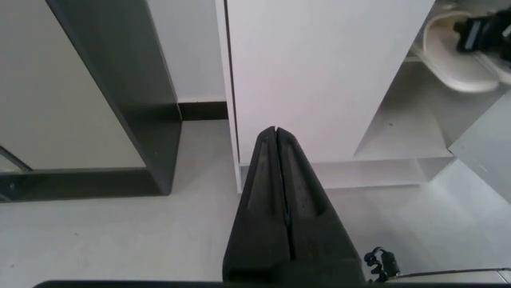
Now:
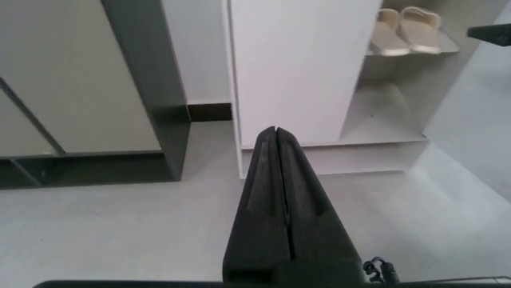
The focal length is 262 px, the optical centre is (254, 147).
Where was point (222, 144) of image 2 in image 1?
[217, 149]
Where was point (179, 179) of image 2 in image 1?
[168, 192]
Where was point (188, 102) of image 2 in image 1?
[178, 99]
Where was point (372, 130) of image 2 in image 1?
[391, 143]
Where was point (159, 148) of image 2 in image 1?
[144, 164]
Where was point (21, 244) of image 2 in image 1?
out of view
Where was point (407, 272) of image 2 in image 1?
out of view
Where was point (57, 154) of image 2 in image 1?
[21, 171]
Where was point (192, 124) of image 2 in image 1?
[184, 123]
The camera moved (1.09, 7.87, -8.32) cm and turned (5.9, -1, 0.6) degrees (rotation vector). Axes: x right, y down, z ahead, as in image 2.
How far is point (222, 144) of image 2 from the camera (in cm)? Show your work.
Same point in image 1: (217, 149)
Lens distortion: small
With the camera's turn undone = (217, 149) rotated by (-5.9, 1, -0.6) degrees = (222, 176)
Disparity in y = 176 - 144 = 32 px
Pixels from centre = 176 - 147 = 29 px
Depth = (focal length * move down - pixels from centre * move ahead) / disparity = (262 * 7.87 - 29 * (-8.32)) / 32 = (2061.94 - (-241.28)) / 32 = 2303.22 / 32 = 72.0 cm
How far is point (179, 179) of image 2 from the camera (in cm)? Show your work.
Same point in image 1: (168, 192)
Lens distortion: small
With the camera's turn undone = (168, 192) rotated by (-5.9, 1, -0.6) degrees = (172, 221)
Disparity in y = 221 - 179 = 42 px
Pixels from centre = 221 - 147 = 74 px
Depth = (focal length * move down - pixels from centre * move ahead) / disparity = (262 * 7.87 - 74 * (-8.32)) / 42 = (2061.94 - (-615.68)) / 42 = 2677.62 / 42 = 63.8 cm
